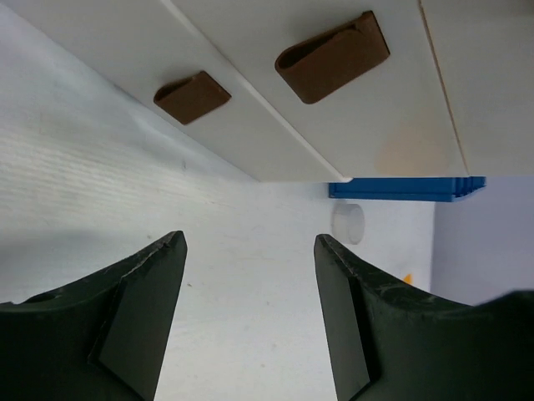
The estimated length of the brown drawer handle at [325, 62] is four centimetres.
